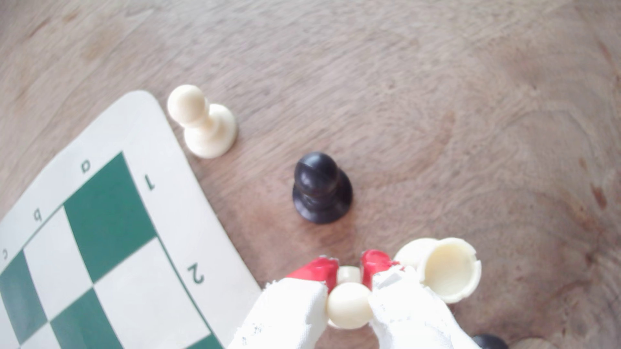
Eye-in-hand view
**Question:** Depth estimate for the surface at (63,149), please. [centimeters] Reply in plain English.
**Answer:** The camera is 13.8 cm from the surface at (63,149).

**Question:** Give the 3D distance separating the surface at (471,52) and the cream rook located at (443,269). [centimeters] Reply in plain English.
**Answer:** approx 8.8 cm

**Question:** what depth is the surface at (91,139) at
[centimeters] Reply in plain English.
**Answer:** The surface at (91,139) sits about 13.8 cm away.

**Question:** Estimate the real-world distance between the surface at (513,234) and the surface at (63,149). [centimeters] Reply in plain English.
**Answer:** Just about 18.4 cm.

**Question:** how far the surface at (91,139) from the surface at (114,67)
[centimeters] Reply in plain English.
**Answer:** It comes to 3.4 cm.

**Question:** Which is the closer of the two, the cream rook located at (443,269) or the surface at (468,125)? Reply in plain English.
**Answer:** The cream rook located at (443,269) is nearer.

